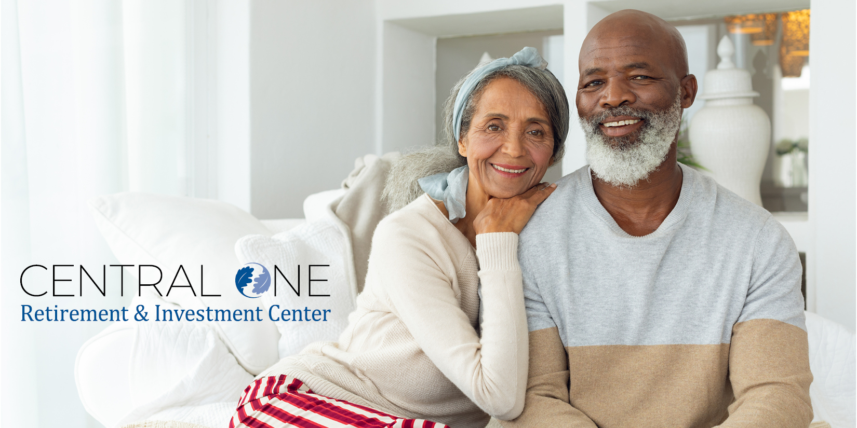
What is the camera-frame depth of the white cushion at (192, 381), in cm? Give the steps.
Opposite edges: (129, 377), (253, 377)
Physical size parallel to the image plane ≈ 28.4 cm
Size in the image = 253 - 129 = 124 px
Focal length ≈ 670 px
Distance from the camera = focal length × physical size / size in the image = 670 × 28.4 / 124 = 153.5 cm
